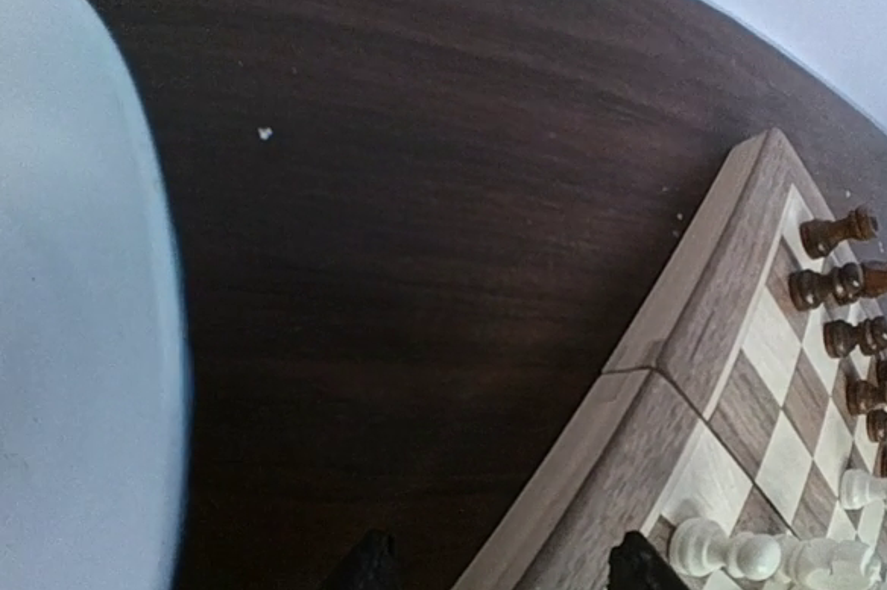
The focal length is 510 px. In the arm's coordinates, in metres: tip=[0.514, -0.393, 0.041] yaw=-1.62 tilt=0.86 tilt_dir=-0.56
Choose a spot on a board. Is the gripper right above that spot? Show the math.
Board: pixel (714, 414)
Going straight down, the gripper lands at: (450, 535)
Offset right in the image ≈ 0.069 m
Offset up in the image ≈ 0.030 m
Image right, in the arm's axes = (cos(yaw), sin(yaw)) = (cos(-1.62), sin(-1.62)) = (-0.049, -0.999)
Image up, in the arm's axes = (-sin(yaw), cos(yaw)) = (0.999, -0.049)
Move = offset right · image right + offset up · image up = 0.069 · (-0.049, -0.999) + 0.030 · (0.999, -0.049) = (0.027, -0.070) m
Target = tip + move = (0.514, -0.393) + (0.027, -0.070) = (0.541, -0.463) m
Distance to move = √(0.027² + (-0.070)²) = 0.075 m
Lined up (within 0.02 m)? 0.075 ≥ 0.02, so no
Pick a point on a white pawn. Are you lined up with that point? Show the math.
White pawn: pixel (700, 546)
Going straight down, the gripper lands at: (450, 535)
Offset right in the image ≈ 0.054 m
Offset up in the image ≈ -0.005 m
Image right, in the arm's axes = (cos(yaw), sin(yaw)) = (cos(-1.62), sin(-1.62)) = (-0.049, -0.999)
Image up, in the arm's axes = (-sin(yaw), cos(yaw)) = (0.999, -0.049)
Move = offset right · image right + offset up · image up = 0.054 · (-0.049, -0.999) + (-0.005) · (0.999, -0.049) = (-0.008, -0.054) m
Target = tip + move = (0.514, -0.393) + (-0.008, -0.054) = (0.506, -0.447) m
Distance to move = √((-0.008)² + (-0.054)²) = 0.055 m
Lined up (within 0.02 m)? 0.055 ≥ 0.02, so no
